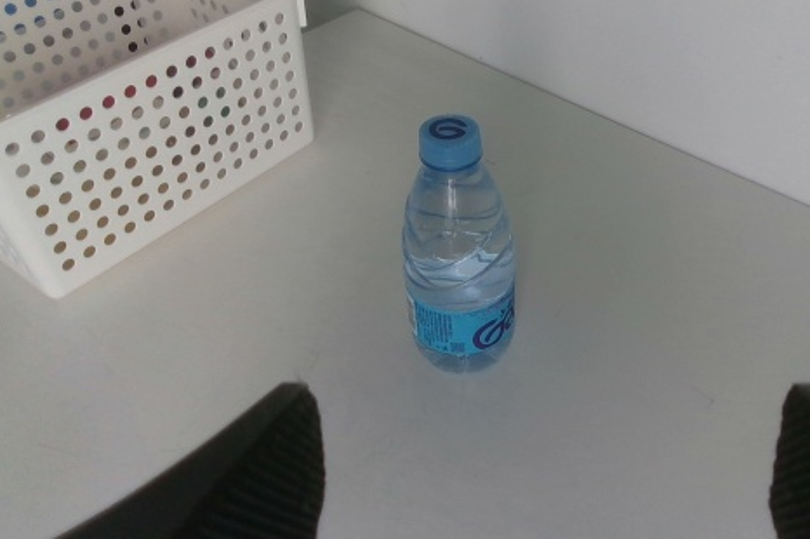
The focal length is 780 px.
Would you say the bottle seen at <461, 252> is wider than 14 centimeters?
No
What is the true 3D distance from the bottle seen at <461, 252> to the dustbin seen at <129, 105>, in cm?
24.9 centimeters
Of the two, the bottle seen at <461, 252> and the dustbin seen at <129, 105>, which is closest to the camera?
The bottle
